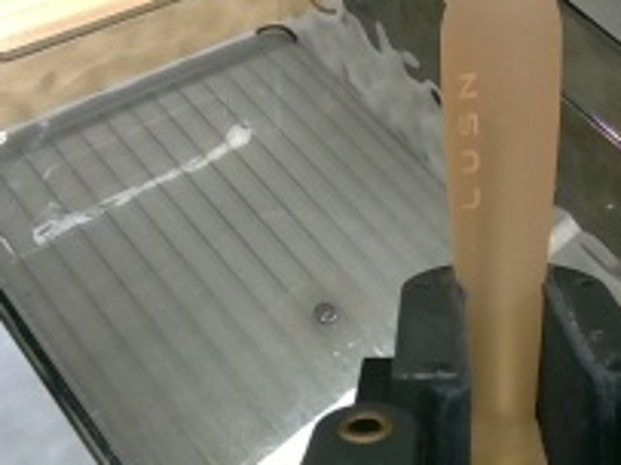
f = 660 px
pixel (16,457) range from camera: 8.0 inches
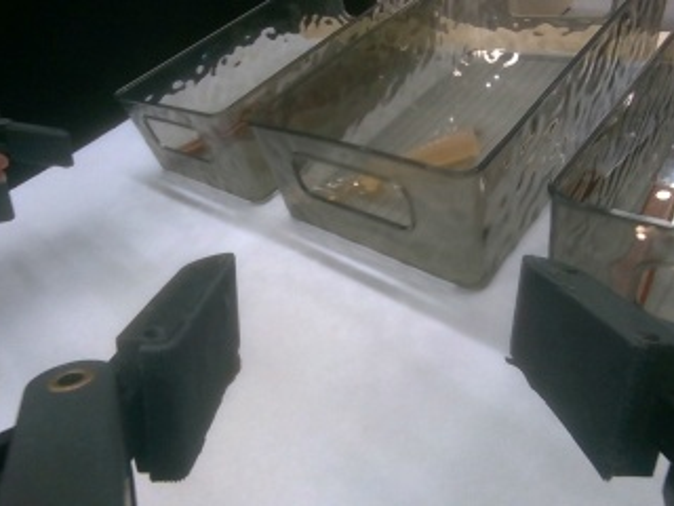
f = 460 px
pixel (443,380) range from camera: 8.2 inches
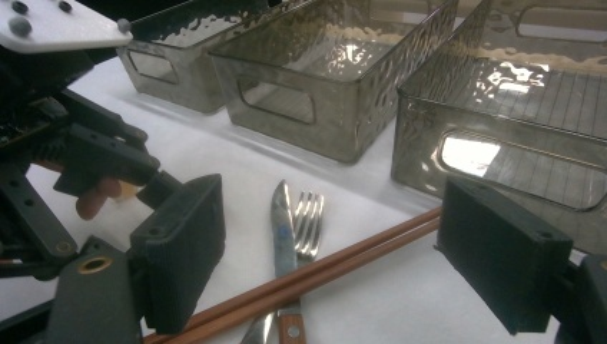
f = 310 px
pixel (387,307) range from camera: 6.9 inches
